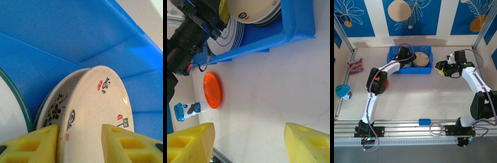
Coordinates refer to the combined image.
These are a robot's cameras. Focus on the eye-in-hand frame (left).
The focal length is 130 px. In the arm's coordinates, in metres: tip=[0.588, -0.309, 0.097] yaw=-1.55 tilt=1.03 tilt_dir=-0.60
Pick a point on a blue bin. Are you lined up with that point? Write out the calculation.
Blue bin: at (71, 34)
Spot straight below the gripper: (65, 130)
Error right in the picture ≈ 0.000 m
Error up in the picture ≈ 0.086 m
Picture right, in the arm's axes = (cos(yaw), sin(yaw)) = (cos(-1.55), sin(-1.55)) = (0.021, -1.000)
Picture up, in the arm's axes = (-sin(yaw), cos(yaw)) = (1.000, 0.021)
Move = error right · picture right + error up · picture up = 0.000 · (0.021, -1.000) + 0.086 · (1.000, 0.021) = (0.086, 0.002) m
Target = tip + move = (0.588, -0.309) + (0.086, 0.002) = (0.674, -0.307) m
Length of the move = √(0.086² + 0.002²) = 0.086 m
Lined up (within 0.02 m)? 0.086 ≥ 0.02, so no
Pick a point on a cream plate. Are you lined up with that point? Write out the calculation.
Cream plate: at (105, 102)
Spot straight below the gripper: (65, 130)
Error right in the picture ≈ 0.060 m
Error up in the picture ≈ 0.029 m
Picture right, in the arm's axes = (cos(yaw), sin(yaw)) = (cos(-1.55), sin(-1.55)) = (0.021, -1.000)
Picture up, in the arm's axes = (-sin(yaw), cos(yaw)) = (1.000, 0.021)
Move = error right · picture right + error up · picture up = 0.060 · (0.021, -1.000) + 0.029 · (1.000, 0.021) = (0.030, -0.059) m
Target = tip + move = (0.588, -0.309) + (0.030, -0.059) = (0.618, -0.368) m
Length of the move = √(0.030² + (-0.059)²) = 0.066 m
Lined up (within 0.02 m)? 0.066 ≥ 0.02, so no
